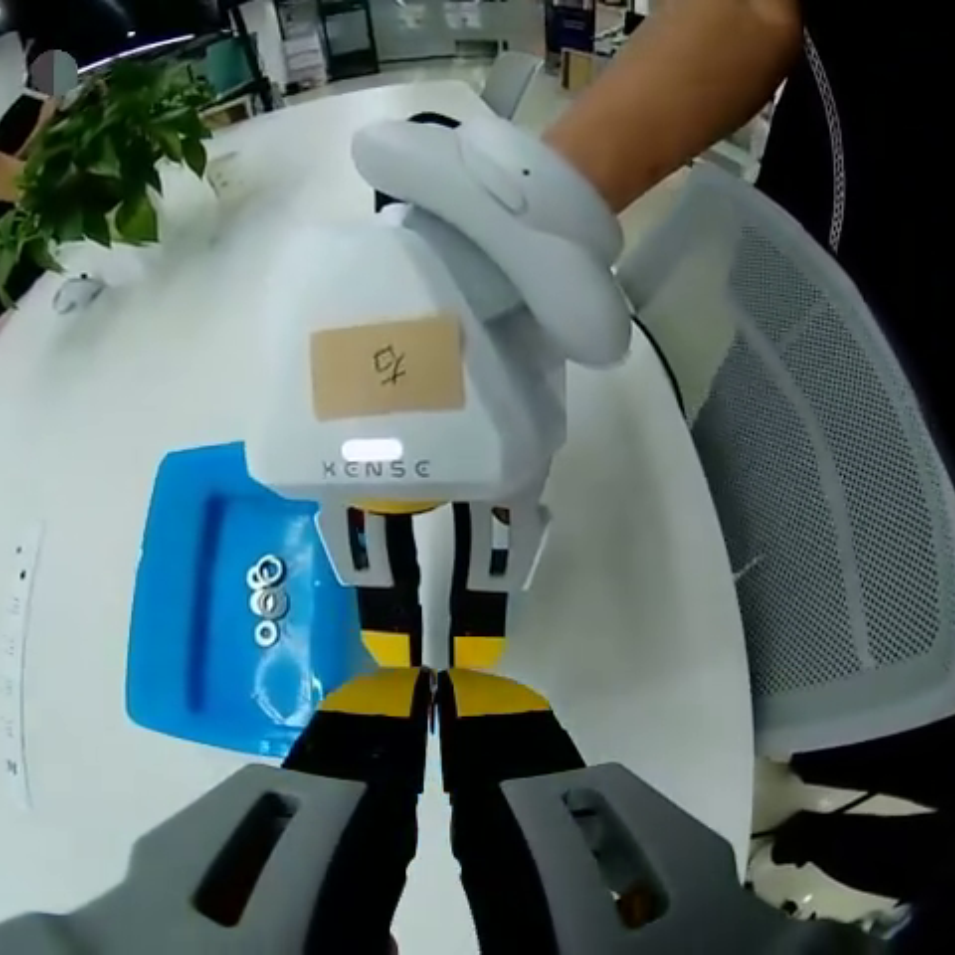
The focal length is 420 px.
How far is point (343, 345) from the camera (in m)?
0.066
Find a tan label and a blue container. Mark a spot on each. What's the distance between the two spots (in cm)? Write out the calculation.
Tan label: at (392, 367), depth ≈ 6.5 cm
Blue container: at (203, 685), depth ≈ 21.0 cm
Gap in the image plane ≈ 19.7 cm
Depth gap = 21.0 - 6.5 = 14.5 cm
Distance = √(gap in the image plane² + depth gap²) = √(19.7² + 14.5²) = 24.5 cm
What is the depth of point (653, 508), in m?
0.244
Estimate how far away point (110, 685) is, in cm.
21.0
